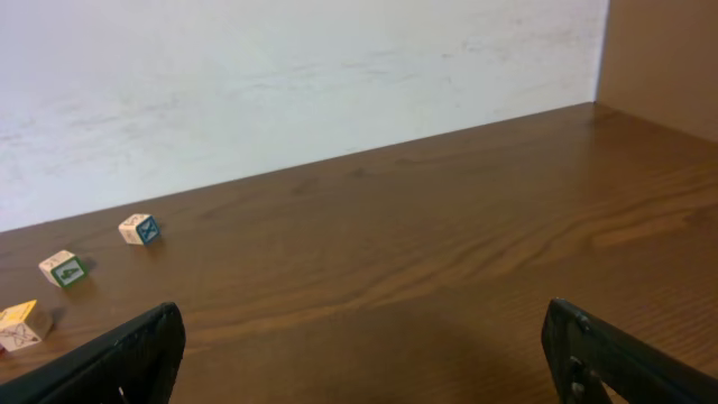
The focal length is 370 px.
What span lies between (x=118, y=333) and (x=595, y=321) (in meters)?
0.102

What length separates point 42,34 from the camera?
469 millimetres

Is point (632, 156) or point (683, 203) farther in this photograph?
point (632, 156)

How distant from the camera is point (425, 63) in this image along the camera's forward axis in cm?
57.4

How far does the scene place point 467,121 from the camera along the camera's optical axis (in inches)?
24.89

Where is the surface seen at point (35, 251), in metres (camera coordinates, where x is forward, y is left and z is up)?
(0.503, 0.447, -0.072)

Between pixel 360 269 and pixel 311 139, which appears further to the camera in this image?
pixel 311 139

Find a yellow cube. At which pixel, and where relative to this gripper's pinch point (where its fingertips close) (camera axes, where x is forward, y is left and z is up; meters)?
(20,323), offset (0.239, 0.309, -0.079)

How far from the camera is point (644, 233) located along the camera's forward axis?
0.343 m

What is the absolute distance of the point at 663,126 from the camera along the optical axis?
0.530 m

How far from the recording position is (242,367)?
28.7 centimetres

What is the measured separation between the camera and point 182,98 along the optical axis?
530 millimetres

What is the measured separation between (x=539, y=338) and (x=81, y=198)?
653 millimetres

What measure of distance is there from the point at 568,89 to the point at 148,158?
2.352 ft

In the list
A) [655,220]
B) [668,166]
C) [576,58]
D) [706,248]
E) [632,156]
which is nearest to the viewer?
[706,248]

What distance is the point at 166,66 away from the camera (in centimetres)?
50.8

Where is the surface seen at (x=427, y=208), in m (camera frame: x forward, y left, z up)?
(0.443, -0.088, -0.009)

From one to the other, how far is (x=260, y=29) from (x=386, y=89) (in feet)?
0.673
